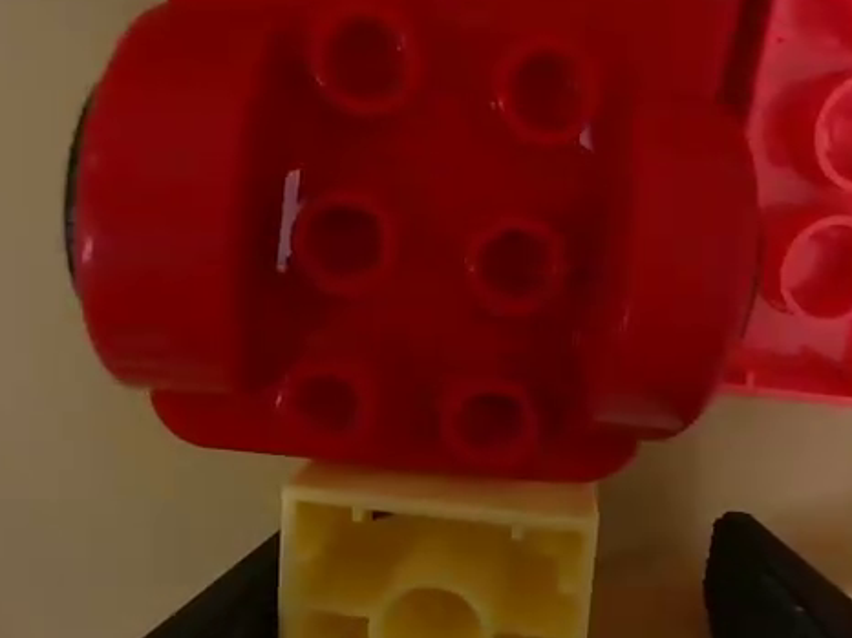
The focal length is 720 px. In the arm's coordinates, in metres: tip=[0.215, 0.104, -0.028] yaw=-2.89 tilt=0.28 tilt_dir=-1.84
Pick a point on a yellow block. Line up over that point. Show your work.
Yellow block: pixel (428, 633)
Going straight down, the gripper lands at: (516, 560)
Offset right in the image: about -0.012 m
Offset up in the image: about 0.006 m, after correcting for the viewing angle (in raw pixels, the point is below the landing spot)
Image right, in the arm's axes = (cos(yaw), sin(yaw)) = (cos(-2.89), sin(-2.89)) = (-0.969, -0.249)
Image up, in the arm's axes = (-sin(yaw), cos(yaw)) = (0.249, -0.969)
Move = offset right * image right + offset up * image up = -0.012 * (-0.969, -0.249) + 0.006 * (0.249, -0.969) = (0.013, -0.003) m
Target = tip + move = (0.215, 0.104) + (0.013, -0.003) = (0.228, 0.101) m
Distance to move = sqrt(0.013^2 + (-0.003)^2) = 0.013 m
Lined up already (within 0.02 m)? 0.013 < 0.02, so yes
